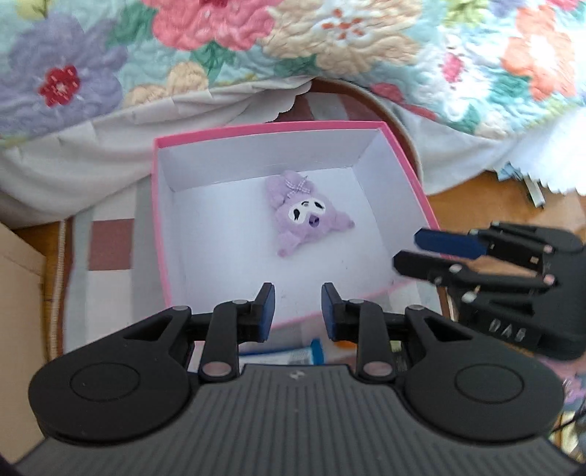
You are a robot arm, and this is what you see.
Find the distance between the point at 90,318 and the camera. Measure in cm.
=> 25.3
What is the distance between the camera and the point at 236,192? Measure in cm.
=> 35.7
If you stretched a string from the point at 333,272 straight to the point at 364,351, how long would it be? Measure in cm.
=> 27.9
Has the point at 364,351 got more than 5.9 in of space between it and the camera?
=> no
